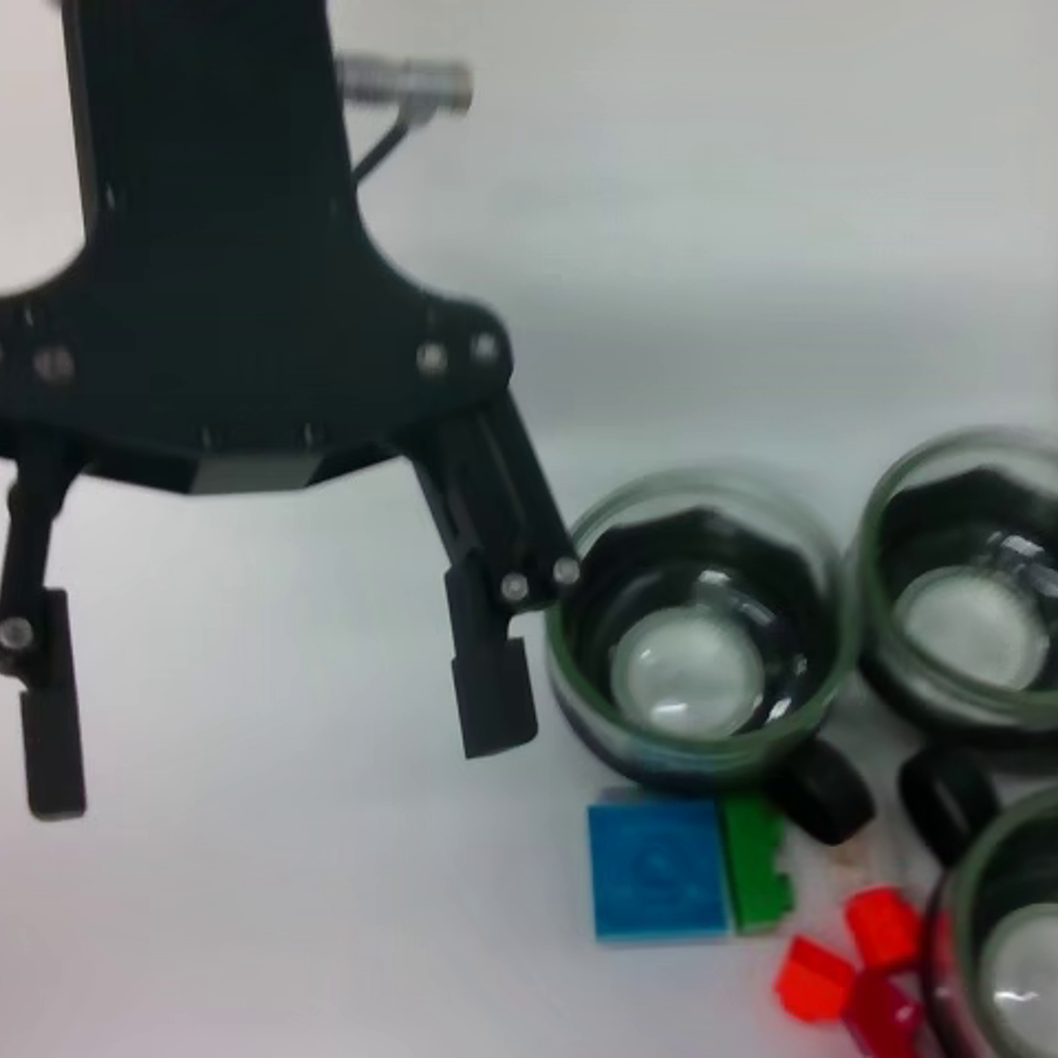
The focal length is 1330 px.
1. A crop window starts centred on the image; to move it farther from the small green block at (752, 825), should it slide right or left?
left
2. If the small green block at (752, 825) were pushed directly toward the centre of the photo, which way would it move in the image, right or left?
left
